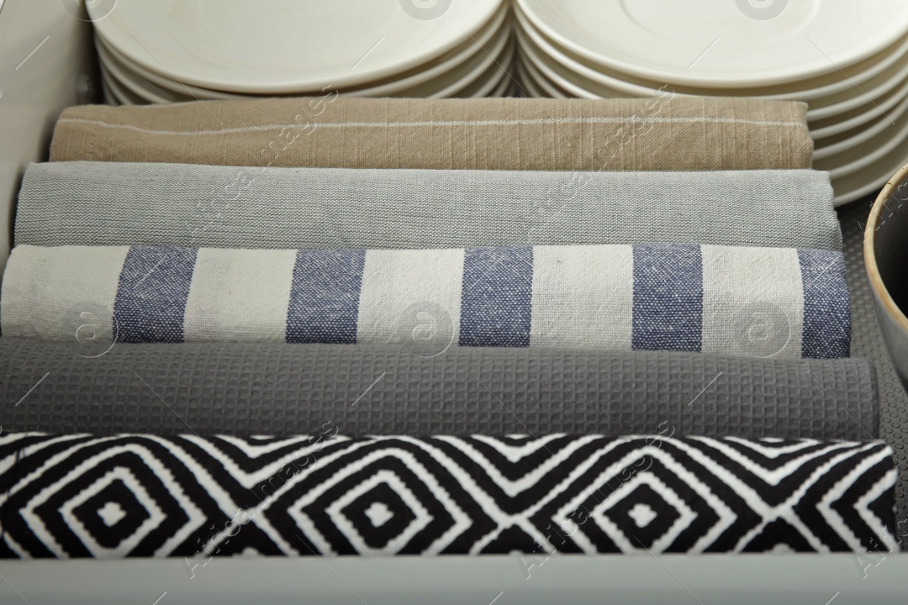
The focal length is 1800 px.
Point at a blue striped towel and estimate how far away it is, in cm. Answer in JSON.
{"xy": [439, 298], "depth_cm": 62.9}
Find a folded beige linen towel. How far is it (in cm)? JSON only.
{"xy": [448, 136], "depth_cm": 70.0}
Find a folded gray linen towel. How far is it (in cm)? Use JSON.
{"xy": [403, 391], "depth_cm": 59.7}
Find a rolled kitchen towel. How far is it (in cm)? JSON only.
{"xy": [417, 497], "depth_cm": 56.2}
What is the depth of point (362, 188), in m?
0.67
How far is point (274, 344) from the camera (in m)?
0.61
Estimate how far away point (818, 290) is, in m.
0.63
